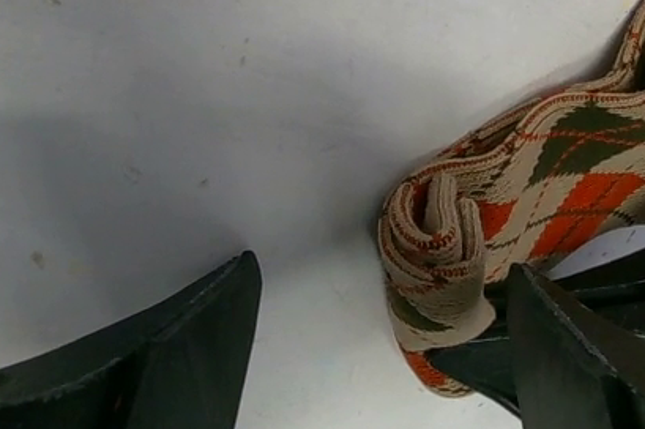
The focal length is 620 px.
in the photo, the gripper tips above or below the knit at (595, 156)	below
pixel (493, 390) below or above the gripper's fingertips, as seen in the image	below
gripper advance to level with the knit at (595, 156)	5.4 centimeters
